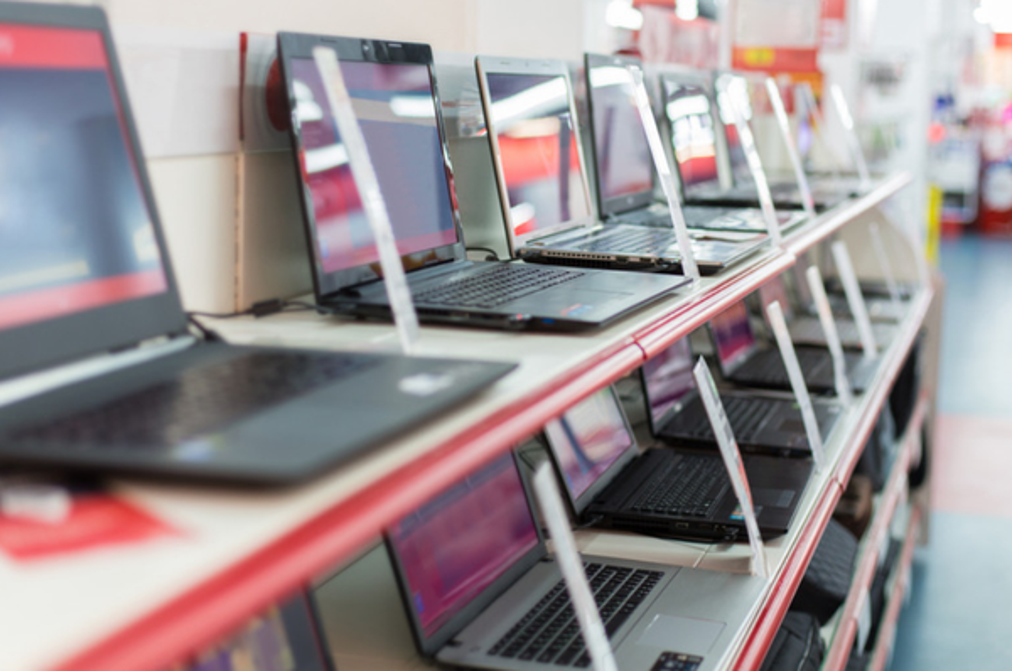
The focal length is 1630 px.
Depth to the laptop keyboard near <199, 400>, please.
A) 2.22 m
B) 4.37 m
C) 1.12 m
C)
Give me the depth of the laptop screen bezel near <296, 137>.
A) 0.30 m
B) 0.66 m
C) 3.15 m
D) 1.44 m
D)
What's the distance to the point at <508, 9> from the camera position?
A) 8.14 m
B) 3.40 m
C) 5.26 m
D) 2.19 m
D)
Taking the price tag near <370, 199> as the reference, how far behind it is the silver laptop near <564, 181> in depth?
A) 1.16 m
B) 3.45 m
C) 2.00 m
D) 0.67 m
D)
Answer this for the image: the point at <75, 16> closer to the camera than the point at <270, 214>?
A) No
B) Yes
B)
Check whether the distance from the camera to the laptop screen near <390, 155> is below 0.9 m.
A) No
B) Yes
A)
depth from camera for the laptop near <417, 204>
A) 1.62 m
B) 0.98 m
A)
